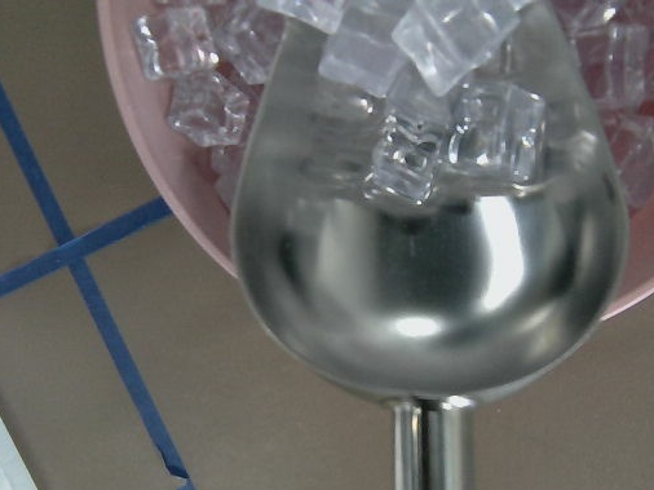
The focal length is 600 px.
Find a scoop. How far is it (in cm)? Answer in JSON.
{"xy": [436, 309], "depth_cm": 12.6}
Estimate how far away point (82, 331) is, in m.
0.301
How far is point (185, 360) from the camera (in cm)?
29.6
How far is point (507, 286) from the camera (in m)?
0.128
